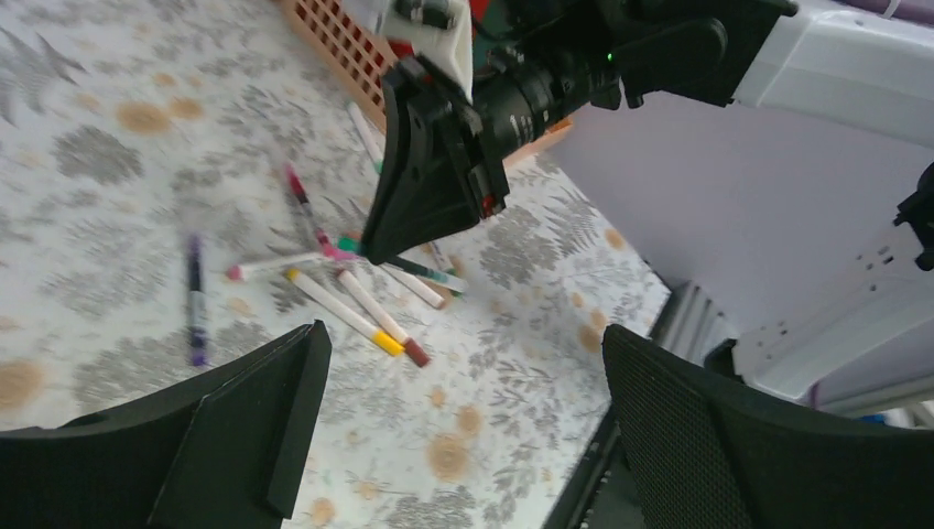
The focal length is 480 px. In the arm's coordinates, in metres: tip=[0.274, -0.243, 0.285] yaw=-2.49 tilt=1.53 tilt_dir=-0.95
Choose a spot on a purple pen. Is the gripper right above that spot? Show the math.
Purple pen: pixel (196, 292)
Where the gripper would land: (281, 493)
Error right in the image ≈ -0.100 m
Error up in the image ≈ 0.134 m
Image right, in the arm's axes = (cos(yaw), sin(yaw)) = (cos(-2.49), sin(-2.49)) = (-0.795, -0.606)
Image up, in the arm's axes = (-sin(yaw), cos(yaw)) = (0.606, -0.795)
Move = error right × image right + error up × image up = -0.100 × (-0.795, -0.606) + 0.134 × (0.606, -0.795) = (0.161, -0.046) m
New position = tip + move = (0.274, -0.243) + (0.161, -0.046) = (0.435, -0.289) m
Length of the move = √(0.161² + (-0.046)²) = 0.167 m
Lined up (within 0.02 m)? 0.167 ≥ 0.02, so no
